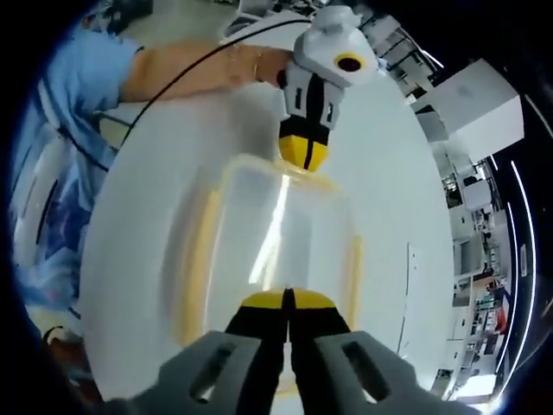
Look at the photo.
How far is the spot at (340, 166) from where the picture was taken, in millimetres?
314

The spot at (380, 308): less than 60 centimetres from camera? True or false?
true

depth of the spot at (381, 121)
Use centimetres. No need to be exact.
51

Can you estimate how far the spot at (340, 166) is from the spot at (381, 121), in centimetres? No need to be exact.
37

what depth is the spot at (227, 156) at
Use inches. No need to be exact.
9

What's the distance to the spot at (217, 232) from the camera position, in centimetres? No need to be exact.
19

